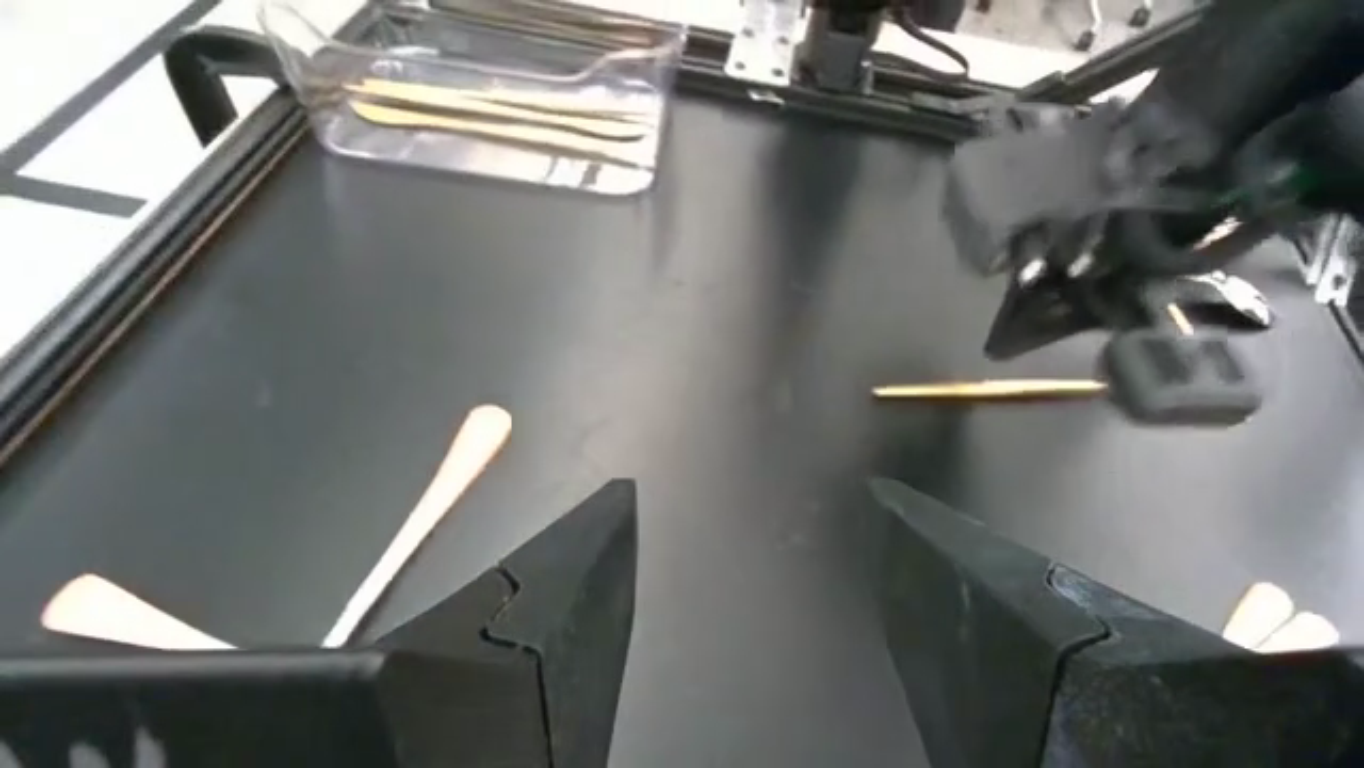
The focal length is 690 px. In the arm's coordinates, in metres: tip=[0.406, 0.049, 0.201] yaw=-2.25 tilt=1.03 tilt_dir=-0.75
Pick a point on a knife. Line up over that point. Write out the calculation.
Knife: pixel (979, 391)
Going straight down, the gripper lands at: (658, 766)
Offset right in the image ≈ 0.178 m
Offset up in the image ≈ 0.194 m
Image right, in the arm's axes = (cos(yaw), sin(yaw)) = (cos(-2.25), sin(-2.25)) = (-0.628, -0.778)
Image up, in the arm's axes = (-sin(yaw), cos(yaw)) = (0.778, -0.628)
Move = offset right × image right + offset up × image up = 0.178 × (-0.628, -0.778) + 0.194 × (0.778, -0.628) = (0.039, -0.260) m
New position = tip + move = (0.406, 0.049) + (0.039, -0.260) = (0.445, -0.211) m
Distance to move = √(0.039² + (-0.260)²) = 0.263 m
Lined up before the move (within 0.02 m)? 0.263 ≥ 0.02, so no
